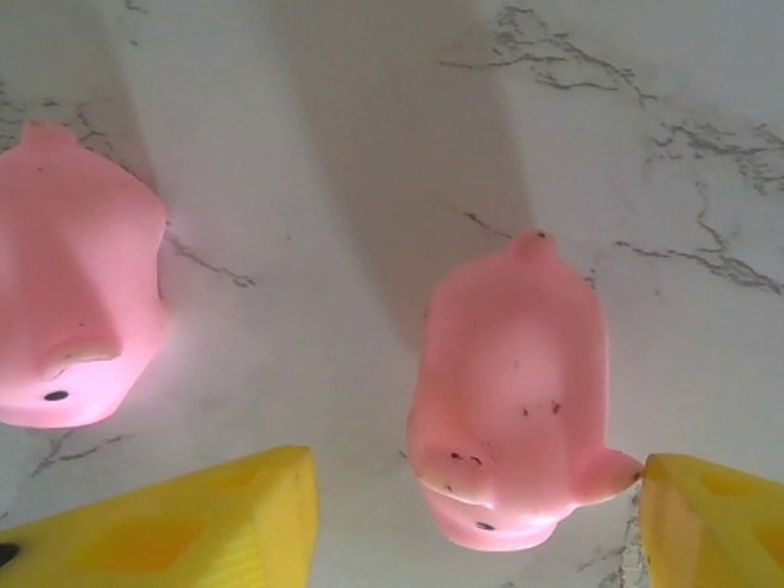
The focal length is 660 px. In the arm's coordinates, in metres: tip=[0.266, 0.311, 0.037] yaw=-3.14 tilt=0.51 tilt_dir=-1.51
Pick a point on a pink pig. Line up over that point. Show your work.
Pink pig: pixel (509, 453)
Spot straight below the gripper: (481, 486)
Error right in the picture ≈ 0.004 m
Error up in the picture ≈ 0.005 m
Picture right, in the arm's axes = (cos(yaw), sin(yaw)) = (cos(-3.14), sin(-3.14)) = (-1.000, -0.002)
Picture up, in the arm's axes = (-sin(yaw), cos(yaw)) = (0.002, -1.000)
Move = error right × picture right + error up × picture up = 0.004 × (-1.000, -0.002) + 0.005 × (0.002, -1.000) = (-0.004, -0.005) m
Goal = tip + move = (0.266, 0.311) + (-0.004, -0.005) = (0.262, 0.306) m
Length of the move = √((-0.004)² + (-0.005)²) = 0.006 m
Lined up to begin with (within 0.02 m)? 0.006 < 0.02, so yes
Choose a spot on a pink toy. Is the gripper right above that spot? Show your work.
Pink toy: pixel (52, 306)
Spot straight below the gripper: (481, 486)
Error right in the picture ≈ -0.064 m
Error up in the picture ≈ 0.025 m
Picture right, in the arm's axes = (cos(yaw), sin(yaw)) = (cos(-3.14), sin(-3.14)) = (-1.000, -0.002)
Picture up, in the arm's axes = (-sin(yaw), cos(yaw)) = (0.002, -1.000)
Move = error right × picture right + error up × picture up = -0.064 × (-1.000, -0.002) + 0.025 × (0.002, -1.000) = (0.064, -0.025) m
Goal = tip + move = (0.266, 0.311) + (0.064, -0.025) = (0.330, 0.286) m
Length of the move = √(0.064² + (-0.025)²) = 0.069 m
Lined up (within 0.02 m)? 0.069 ≥ 0.02, so no
